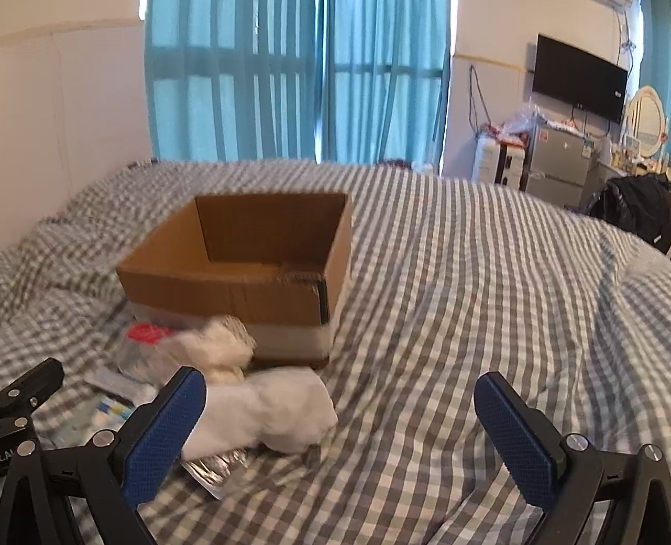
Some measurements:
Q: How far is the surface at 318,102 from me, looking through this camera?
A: 207.5 cm
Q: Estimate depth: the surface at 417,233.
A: 48.4 cm
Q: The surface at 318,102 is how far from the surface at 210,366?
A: 225.8 cm
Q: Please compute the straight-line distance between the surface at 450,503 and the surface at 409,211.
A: 45.8 cm
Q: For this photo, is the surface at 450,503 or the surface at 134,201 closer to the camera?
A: the surface at 450,503
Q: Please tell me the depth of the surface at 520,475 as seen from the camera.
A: 6.3 cm
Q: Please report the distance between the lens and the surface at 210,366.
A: 21.6 cm
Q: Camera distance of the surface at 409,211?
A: 54.2 cm
